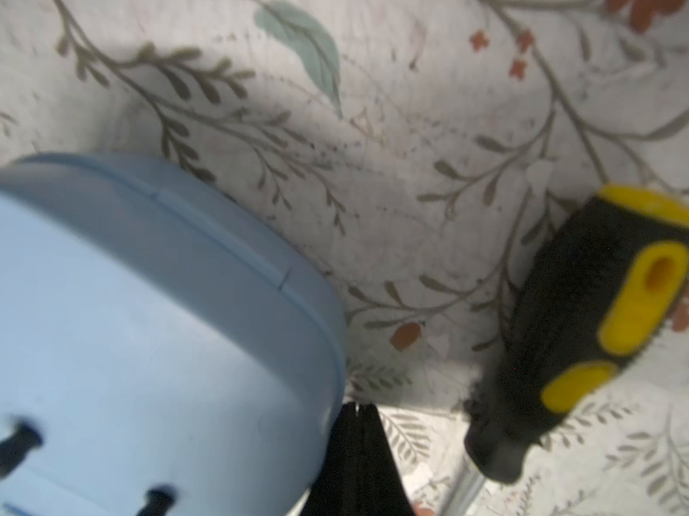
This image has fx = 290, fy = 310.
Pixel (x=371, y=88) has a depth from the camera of 7cm.
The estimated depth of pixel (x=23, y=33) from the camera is 8cm.
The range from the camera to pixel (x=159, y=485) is 7cm.
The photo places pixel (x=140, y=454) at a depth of 7cm.
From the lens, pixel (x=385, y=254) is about 9cm away.
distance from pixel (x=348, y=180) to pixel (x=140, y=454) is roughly 8cm
